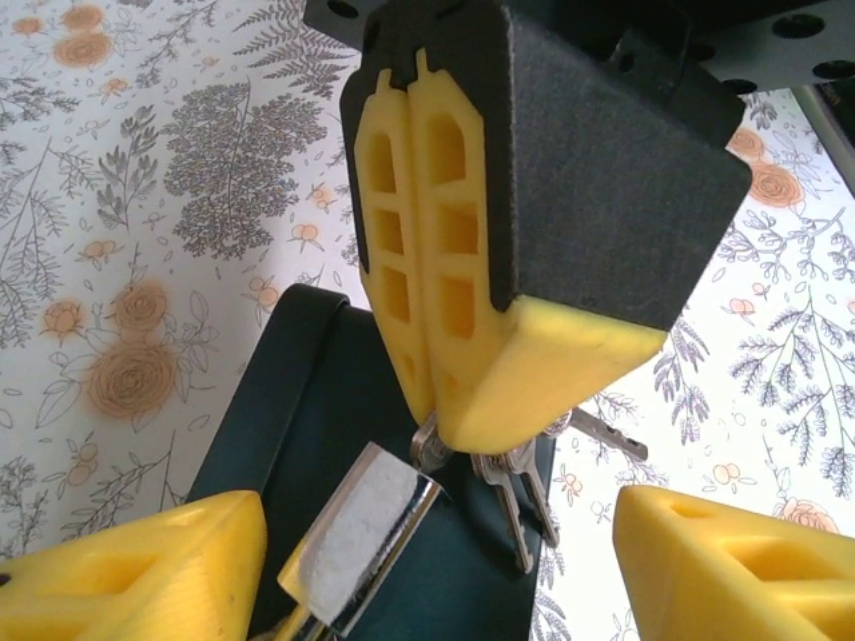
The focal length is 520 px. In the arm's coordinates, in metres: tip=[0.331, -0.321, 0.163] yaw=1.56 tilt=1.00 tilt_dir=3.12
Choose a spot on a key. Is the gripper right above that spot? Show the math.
Key: at (488, 468)
Where the gripper would land: (442, 511)
Offset right in the picture ≈ 0.010 m
Offset up in the picture ≈ 0.009 m
Picture right, in the arm's axes = (cos(yaw), sin(yaw)) = (cos(1.56), sin(1.56)) = (0.011, 1.000)
Picture up, in the arm's axes = (-sin(yaw), cos(yaw)) = (-1.000, 0.011)
Move = offset right × picture right + offset up × picture up = 0.010 × (0.011, 1.000) + 0.009 × (-1.000, 0.011) = (-0.009, 0.010) m
Target = tip + move = (0.331, -0.321) + (-0.009, 0.010) = (0.322, -0.311) m
Distance to move = √((-0.009)² + 0.010²) = 0.013 m
Lined up (within 0.02 m)? 0.013 < 0.02, so yes
